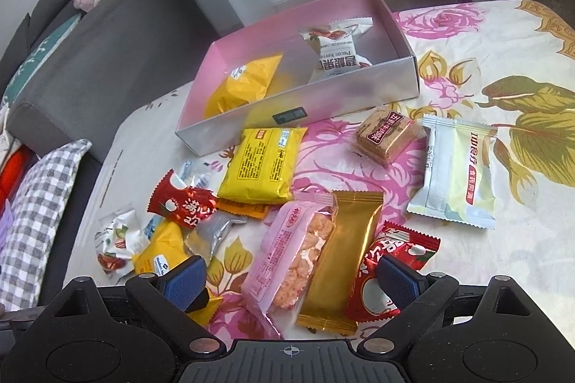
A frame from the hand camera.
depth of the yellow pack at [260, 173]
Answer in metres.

0.239 m

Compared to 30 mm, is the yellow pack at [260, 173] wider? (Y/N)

Y

